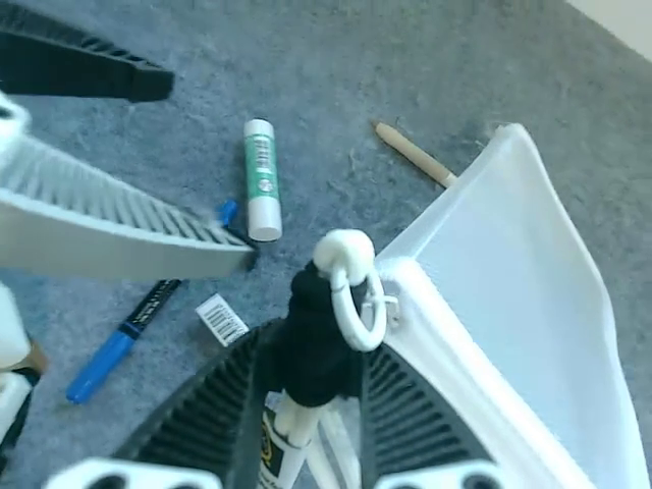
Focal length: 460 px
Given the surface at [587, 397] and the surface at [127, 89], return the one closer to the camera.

surface at [127, 89]

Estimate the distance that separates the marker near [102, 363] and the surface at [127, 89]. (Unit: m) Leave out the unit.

0.140

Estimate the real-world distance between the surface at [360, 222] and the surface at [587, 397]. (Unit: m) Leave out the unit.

0.167

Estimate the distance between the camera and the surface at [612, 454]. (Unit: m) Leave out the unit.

0.247

